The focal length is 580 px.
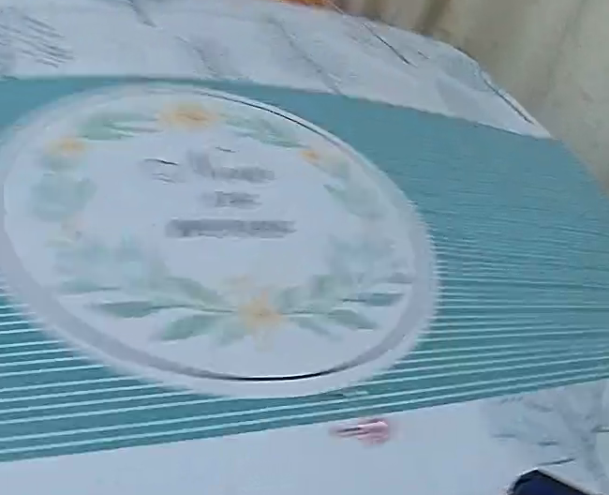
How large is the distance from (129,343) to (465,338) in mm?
139

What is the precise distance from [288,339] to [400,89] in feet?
0.94

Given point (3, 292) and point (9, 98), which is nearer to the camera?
point (3, 292)

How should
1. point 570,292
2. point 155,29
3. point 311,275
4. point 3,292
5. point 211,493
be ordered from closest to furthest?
point 211,493, point 3,292, point 311,275, point 570,292, point 155,29

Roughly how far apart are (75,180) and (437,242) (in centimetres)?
17.2

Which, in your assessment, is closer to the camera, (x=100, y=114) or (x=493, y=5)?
(x=100, y=114)

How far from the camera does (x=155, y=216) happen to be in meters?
0.23

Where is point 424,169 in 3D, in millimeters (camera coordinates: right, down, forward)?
(72, -49, 340)

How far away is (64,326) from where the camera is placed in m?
0.17

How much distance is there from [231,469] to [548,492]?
95mm

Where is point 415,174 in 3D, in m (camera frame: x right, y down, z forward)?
(0.064, -0.043, 0.329)

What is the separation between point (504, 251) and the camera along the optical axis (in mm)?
304

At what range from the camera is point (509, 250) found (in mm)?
307

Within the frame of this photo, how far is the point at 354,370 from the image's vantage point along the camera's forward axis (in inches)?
7.95

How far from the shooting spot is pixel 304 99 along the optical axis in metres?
0.36

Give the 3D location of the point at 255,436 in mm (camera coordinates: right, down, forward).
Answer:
(-14, 57, 168)

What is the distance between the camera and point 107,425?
0.15m

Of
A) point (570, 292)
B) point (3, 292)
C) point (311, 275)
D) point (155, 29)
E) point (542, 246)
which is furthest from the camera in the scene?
point (155, 29)

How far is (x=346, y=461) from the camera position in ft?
0.57

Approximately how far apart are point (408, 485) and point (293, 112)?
22.9cm

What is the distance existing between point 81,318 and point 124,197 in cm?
6.9

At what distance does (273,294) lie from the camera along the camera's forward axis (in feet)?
0.71

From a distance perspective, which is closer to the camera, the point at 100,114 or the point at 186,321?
the point at 186,321
